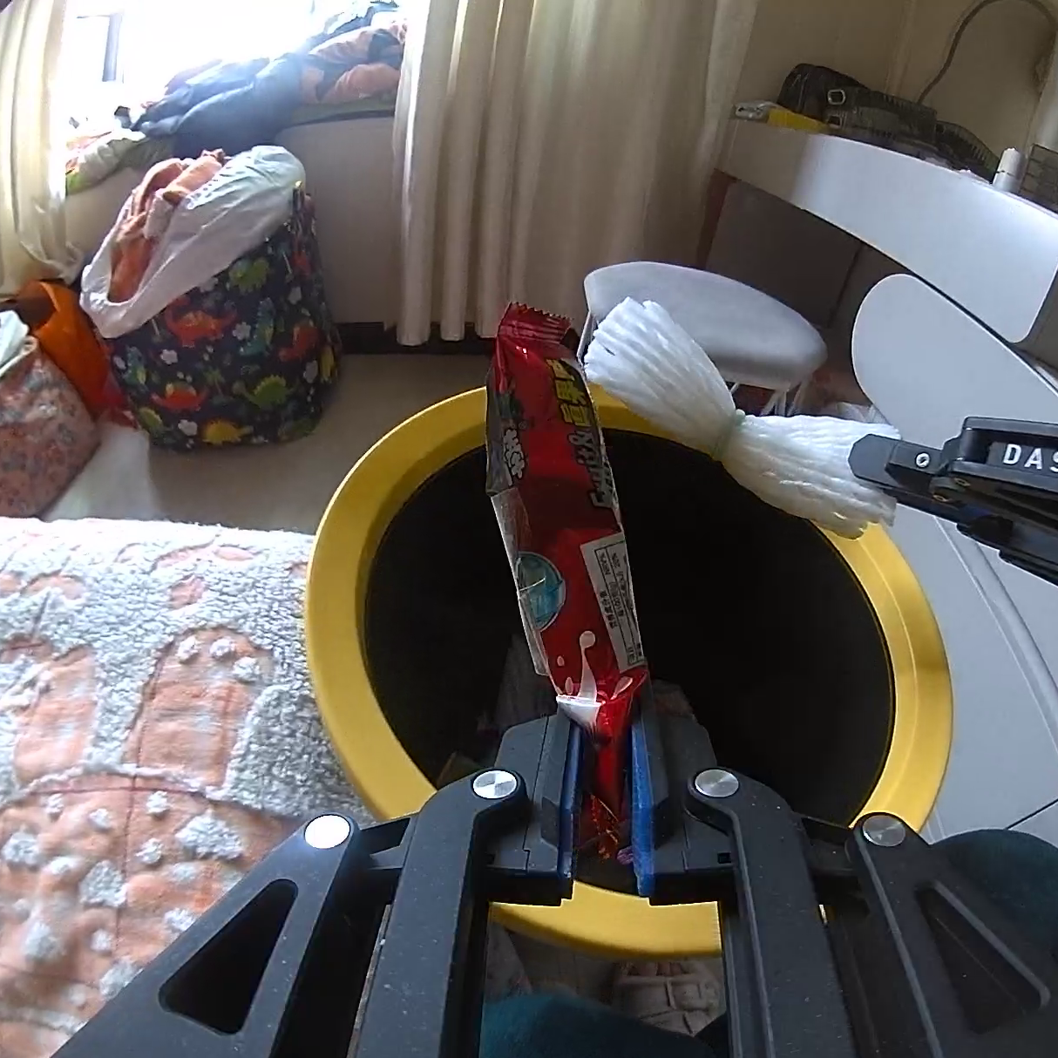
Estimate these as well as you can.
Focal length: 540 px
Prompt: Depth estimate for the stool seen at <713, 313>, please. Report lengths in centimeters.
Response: 64cm

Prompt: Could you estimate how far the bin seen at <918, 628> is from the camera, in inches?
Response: 8in

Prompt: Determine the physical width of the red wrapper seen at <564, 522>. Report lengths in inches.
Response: 1in

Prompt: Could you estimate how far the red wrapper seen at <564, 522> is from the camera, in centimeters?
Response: 10cm

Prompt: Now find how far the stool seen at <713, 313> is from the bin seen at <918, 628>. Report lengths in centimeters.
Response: 55cm

